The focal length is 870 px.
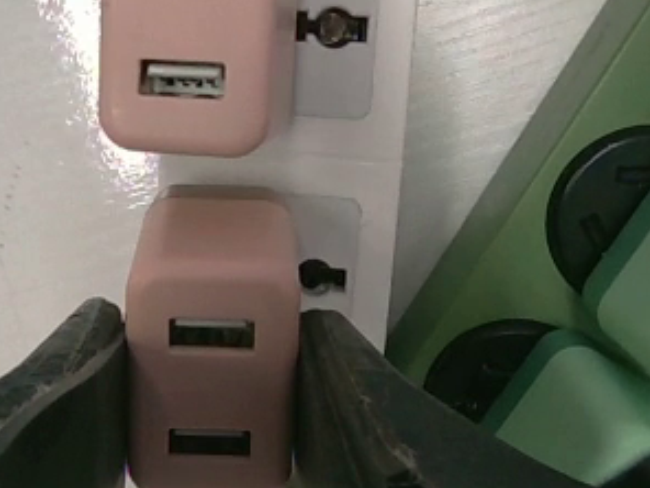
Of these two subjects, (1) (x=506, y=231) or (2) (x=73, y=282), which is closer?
(1) (x=506, y=231)

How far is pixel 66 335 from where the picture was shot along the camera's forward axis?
11.8cm

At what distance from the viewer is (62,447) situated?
0.291ft

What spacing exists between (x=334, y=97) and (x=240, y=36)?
4.3 cm

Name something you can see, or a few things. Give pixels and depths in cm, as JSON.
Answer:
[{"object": "twin pink charger", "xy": [196, 12], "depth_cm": 11.7}, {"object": "pink charger plug", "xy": [214, 427], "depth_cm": 12.9}]

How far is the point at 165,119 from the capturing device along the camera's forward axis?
0.120 m

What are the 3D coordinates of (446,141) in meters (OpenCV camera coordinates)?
(0.027, -0.023, 0.196)

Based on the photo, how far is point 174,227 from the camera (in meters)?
0.134

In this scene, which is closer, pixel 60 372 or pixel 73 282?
pixel 60 372

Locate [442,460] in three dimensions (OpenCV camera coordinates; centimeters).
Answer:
(1.0, 2.0, 8.1)

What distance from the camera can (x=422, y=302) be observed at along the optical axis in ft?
0.642

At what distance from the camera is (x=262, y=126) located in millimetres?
122

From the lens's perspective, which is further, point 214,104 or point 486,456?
point 214,104

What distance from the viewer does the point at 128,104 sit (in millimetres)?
120

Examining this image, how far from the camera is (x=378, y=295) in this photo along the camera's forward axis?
17.0cm

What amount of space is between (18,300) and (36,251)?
14mm

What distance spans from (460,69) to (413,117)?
0.014m

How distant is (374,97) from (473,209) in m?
0.050
